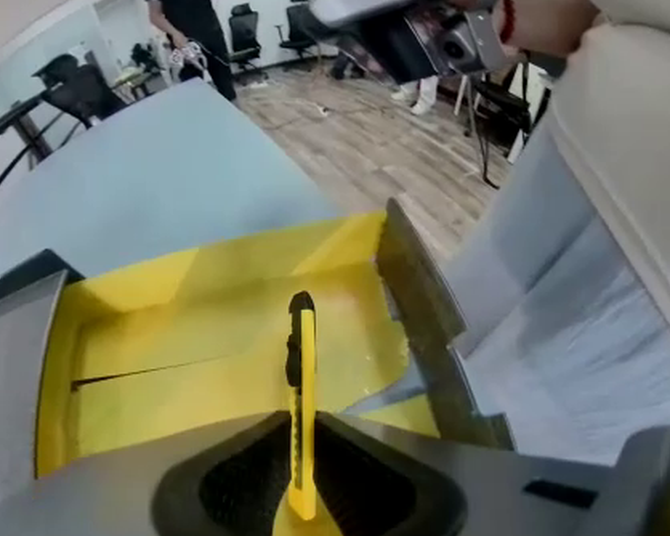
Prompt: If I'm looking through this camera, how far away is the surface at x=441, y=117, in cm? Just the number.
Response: 210.0

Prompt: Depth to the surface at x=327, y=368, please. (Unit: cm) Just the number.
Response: 12.2

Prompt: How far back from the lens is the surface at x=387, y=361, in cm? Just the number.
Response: 12.5

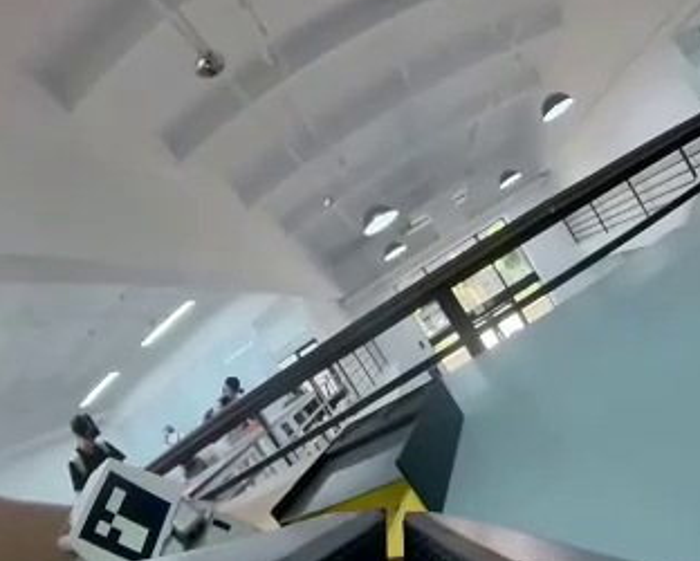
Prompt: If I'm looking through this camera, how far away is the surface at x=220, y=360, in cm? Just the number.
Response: 538.0

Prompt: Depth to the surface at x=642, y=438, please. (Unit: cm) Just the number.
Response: 19.4

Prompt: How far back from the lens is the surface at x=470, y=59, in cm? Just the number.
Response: 410.8

